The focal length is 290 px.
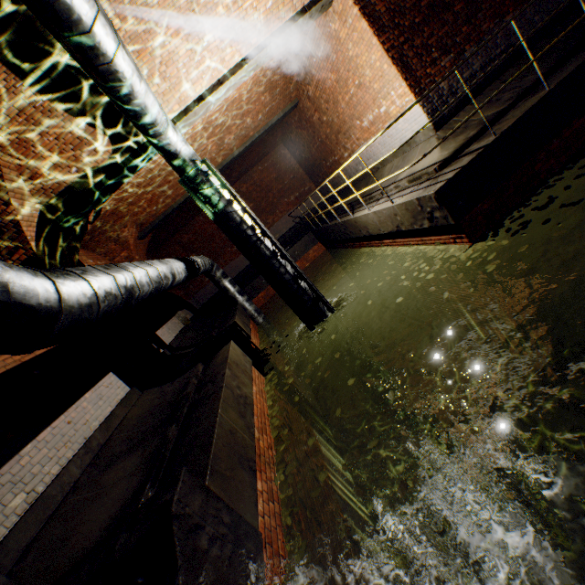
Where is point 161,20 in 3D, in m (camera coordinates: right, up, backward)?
(-2.02, 4.19, -4.51)

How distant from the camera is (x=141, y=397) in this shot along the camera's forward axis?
616 cm

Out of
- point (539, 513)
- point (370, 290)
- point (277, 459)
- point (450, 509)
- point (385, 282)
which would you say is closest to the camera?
point (277, 459)

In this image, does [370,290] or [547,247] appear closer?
[547,247]

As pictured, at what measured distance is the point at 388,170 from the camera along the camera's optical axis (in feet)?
29.5

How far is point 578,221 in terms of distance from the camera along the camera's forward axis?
5.46 meters

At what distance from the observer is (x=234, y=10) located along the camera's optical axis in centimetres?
531

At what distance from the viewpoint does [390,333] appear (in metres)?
11.6

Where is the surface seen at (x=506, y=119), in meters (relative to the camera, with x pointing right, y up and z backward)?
(3.96, 3.20, -5.40)

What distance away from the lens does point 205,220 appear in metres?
16.1

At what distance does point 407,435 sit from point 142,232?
11.2 metres

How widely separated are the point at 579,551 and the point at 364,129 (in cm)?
1045

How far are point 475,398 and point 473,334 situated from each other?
168 centimetres

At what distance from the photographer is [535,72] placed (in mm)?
6250

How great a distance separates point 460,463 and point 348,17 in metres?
10.3

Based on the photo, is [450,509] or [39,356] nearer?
[39,356]

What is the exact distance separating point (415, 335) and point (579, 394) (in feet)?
16.2

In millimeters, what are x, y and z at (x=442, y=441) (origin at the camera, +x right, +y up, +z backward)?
(3586, -3565, -6977)

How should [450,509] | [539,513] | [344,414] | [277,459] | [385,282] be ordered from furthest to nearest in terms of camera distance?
1. [385,282]
2. [344,414]
3. [450,509]
4. [539,513]
5. [277,459]

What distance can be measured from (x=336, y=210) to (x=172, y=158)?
25.4 ft

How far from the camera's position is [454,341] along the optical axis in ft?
27.7

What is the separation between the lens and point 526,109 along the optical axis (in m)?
5.00

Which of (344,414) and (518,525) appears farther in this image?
(344,414)
